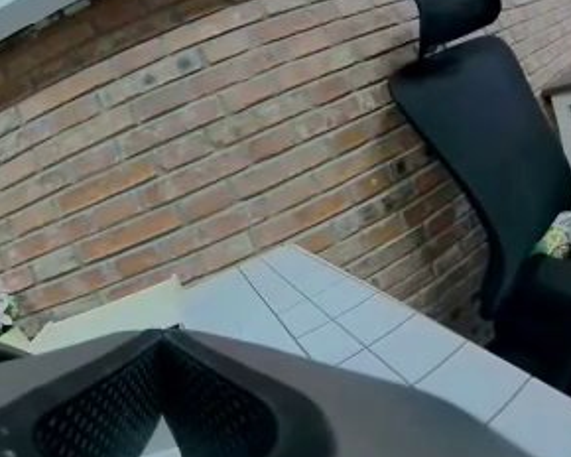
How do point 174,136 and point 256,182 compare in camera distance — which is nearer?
point 174,136

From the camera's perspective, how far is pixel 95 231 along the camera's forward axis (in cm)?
54.3

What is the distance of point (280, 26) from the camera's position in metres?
0.622

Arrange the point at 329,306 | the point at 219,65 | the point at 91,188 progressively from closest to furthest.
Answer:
the point at 329,306
the point at 91,188
the point at 219,65

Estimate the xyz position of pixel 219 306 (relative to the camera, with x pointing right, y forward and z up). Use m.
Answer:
(-0.108, 0.512, -0.137)

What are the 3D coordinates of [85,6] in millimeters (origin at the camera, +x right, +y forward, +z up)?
(-404, 451, 508)

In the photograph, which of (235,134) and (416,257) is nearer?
(235,134)

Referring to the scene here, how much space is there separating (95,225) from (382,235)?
0.678 metres

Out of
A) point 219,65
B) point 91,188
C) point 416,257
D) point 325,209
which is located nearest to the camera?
point 91,188

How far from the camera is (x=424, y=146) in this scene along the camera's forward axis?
0.796m

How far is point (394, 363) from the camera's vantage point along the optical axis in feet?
0.946

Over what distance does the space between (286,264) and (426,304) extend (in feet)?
1.677

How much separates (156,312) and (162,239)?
261 mm

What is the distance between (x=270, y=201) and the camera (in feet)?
2.195

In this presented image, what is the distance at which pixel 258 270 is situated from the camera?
601mm

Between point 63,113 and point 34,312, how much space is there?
481 millimetres

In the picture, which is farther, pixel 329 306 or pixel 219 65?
pixel 219 65

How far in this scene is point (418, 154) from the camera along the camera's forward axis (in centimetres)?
79.2

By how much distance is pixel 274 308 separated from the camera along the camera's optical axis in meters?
0.451

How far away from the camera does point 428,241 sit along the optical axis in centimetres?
84.0

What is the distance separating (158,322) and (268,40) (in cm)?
62.2

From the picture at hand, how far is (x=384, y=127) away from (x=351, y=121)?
9.5 cm

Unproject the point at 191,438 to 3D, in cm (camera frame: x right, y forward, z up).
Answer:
(-2.5, 8.8, -7.1)
